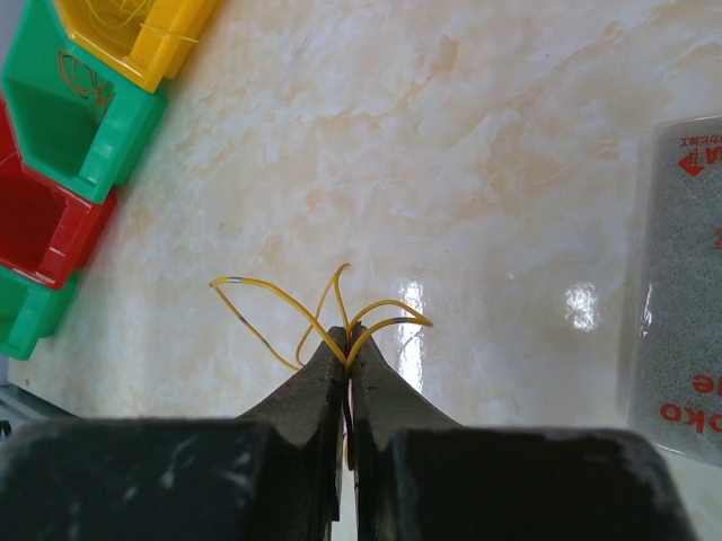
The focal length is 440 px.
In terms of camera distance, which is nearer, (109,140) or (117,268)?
(109,140)

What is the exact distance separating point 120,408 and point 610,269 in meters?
0.43

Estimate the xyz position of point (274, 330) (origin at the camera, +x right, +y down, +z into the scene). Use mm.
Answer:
(-58, 38, 298)

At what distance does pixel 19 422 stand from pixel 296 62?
593mm

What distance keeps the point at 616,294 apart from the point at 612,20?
116 mm

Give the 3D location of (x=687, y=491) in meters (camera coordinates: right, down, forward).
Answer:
(0.120, 0.080, 0.160)

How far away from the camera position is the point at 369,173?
10.13 inches

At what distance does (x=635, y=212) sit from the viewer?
17.5 cm

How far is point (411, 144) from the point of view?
0.24m

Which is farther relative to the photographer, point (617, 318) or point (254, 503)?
point (617, 318)

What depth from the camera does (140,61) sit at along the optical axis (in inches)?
13.64

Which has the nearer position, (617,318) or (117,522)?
(117,522)

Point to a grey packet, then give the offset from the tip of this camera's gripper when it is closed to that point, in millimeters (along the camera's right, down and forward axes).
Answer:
(684, 292), offset (110, -14, -6)

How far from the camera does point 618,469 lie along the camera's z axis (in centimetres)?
3.2

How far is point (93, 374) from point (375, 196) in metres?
0.39

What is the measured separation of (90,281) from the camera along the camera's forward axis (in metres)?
0.48

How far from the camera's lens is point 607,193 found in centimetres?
18.2

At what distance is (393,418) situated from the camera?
0.08 m
